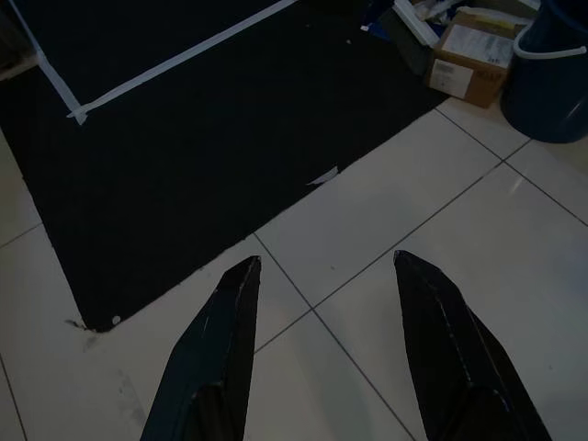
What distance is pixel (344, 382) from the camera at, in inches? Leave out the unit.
26.8
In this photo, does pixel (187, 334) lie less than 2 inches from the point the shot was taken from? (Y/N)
N.
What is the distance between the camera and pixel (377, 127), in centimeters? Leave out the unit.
94.0
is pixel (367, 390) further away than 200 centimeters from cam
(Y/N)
N.
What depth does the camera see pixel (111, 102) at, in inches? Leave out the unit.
41.4
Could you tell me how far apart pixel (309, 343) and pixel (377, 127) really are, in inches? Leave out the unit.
21.4
